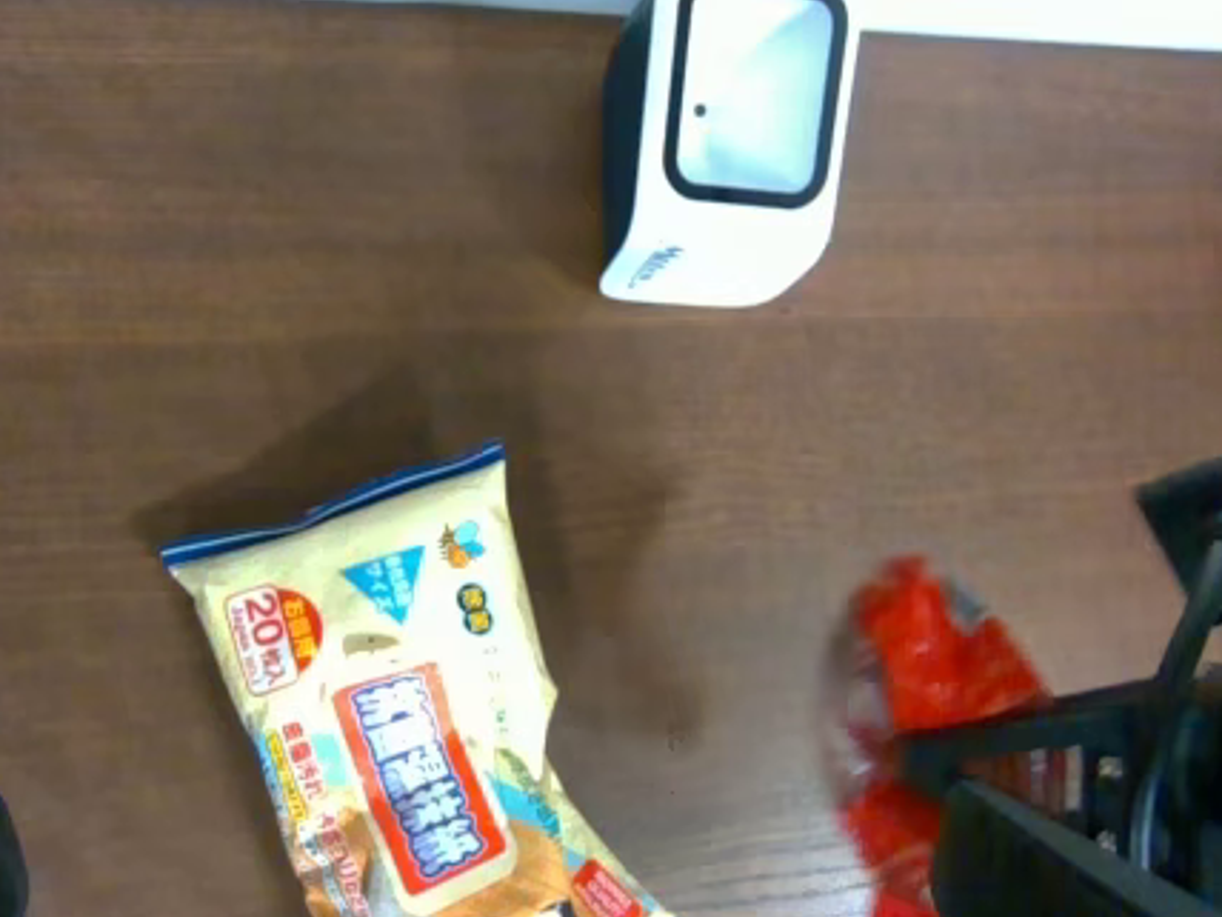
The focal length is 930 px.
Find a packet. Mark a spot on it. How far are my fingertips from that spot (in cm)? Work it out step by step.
Where the fingertips would meet: at (477, 842), depth ≈ 9.5 cm
Packet: at (364, 612), depth ≈ 35.4 cm
Forward = object depth - fingertip depth = 35.4 - 9.5 = 25.9 cm
Right of the fingertips ≈ -4.6 cm
Down from the fingertips ≈ 0.4 cm
Straight-line distance = √(forward² + right² + down²) = √(25.9² + (-4.6)² + 0.4²) = 26.3 cm
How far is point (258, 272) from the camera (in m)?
0.39
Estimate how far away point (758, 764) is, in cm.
42.9
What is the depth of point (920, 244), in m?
0.48
